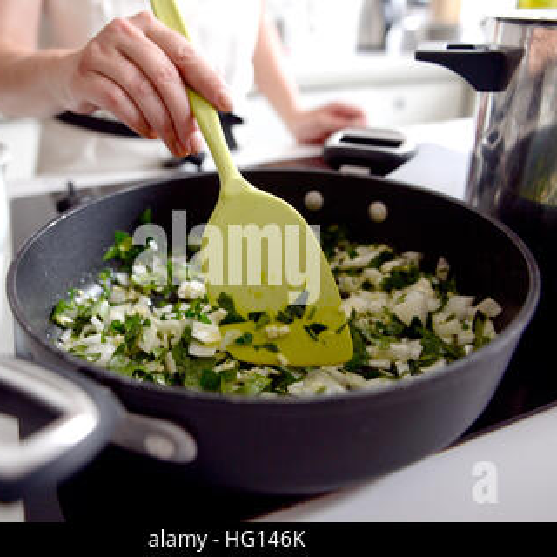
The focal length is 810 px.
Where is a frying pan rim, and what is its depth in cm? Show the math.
Location: (314, 399)
Opposite edges: (16, 315), (533, 310)
Apparent size = √((533 - 16)² + (315 - 310)²) = 517 px
Actual size ≈ 25.4 cm
Depth = focal length · actual size / apparent size = 810 · 25.4 / 517 = 39.8 cm
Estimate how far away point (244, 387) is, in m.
0.52
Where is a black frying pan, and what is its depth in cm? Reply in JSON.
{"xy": [208, 416], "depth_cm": 39.0}
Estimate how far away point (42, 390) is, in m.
0.38
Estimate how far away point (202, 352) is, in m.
0.56
